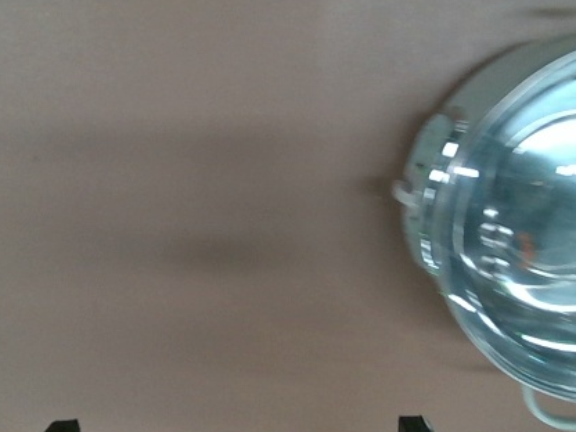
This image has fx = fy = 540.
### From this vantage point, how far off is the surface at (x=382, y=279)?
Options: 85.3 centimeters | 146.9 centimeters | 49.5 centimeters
49.5 centimeters

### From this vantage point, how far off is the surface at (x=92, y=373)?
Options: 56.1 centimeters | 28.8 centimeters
56.1 centimeters

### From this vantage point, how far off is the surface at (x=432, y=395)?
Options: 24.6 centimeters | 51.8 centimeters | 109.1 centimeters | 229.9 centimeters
51.8 centimeters

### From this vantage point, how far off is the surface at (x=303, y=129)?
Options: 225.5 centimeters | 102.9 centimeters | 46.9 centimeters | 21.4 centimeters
46.9 centimeters

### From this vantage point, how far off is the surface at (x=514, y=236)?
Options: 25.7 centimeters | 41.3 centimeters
41.3 centimeters

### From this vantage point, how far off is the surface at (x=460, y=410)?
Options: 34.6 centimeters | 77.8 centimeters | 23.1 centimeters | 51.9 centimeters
51.9 centimeters

